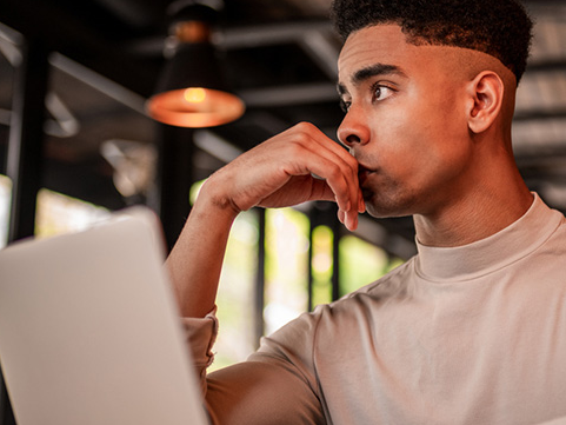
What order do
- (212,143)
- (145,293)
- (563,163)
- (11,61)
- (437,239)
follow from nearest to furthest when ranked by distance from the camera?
(145,293) < (437,239) < (11,61) < (212,143) < (563,163)

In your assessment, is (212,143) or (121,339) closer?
(121,339)

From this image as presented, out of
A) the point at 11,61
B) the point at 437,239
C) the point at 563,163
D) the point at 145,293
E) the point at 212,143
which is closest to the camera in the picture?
the point at 145,293

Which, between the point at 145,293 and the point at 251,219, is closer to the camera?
the point at 145,293

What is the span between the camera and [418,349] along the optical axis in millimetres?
1363

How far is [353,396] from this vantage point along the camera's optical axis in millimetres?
1405

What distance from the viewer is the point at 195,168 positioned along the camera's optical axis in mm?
5792

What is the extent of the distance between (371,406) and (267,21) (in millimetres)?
3449

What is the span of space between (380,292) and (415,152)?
0.29 metres

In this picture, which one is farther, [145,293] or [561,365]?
[561,365]

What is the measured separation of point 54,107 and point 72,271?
4012mm

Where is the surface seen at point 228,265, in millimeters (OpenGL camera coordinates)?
(-457, -451, -6850)

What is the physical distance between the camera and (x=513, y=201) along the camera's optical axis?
1483mm

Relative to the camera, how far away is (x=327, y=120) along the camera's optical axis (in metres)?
6.67

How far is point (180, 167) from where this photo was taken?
5614mm

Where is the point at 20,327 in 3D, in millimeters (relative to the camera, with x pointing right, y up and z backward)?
(-291, -128, -913)

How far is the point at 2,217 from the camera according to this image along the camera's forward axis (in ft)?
13.4

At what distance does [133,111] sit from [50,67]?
3.32ft

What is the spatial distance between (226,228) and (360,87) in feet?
1.18

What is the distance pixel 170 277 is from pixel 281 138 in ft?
1.01

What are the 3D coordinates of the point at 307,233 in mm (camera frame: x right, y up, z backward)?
(264, -224, -8457)

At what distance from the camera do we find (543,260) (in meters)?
1.36

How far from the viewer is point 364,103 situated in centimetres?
147
